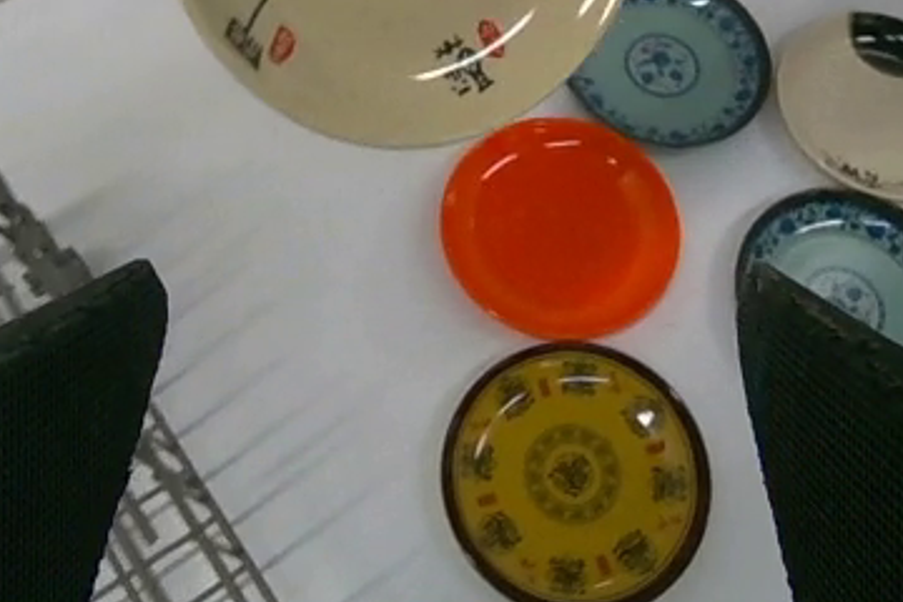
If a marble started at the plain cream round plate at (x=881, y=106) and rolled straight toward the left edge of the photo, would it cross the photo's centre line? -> yes
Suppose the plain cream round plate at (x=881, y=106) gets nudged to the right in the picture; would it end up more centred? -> no
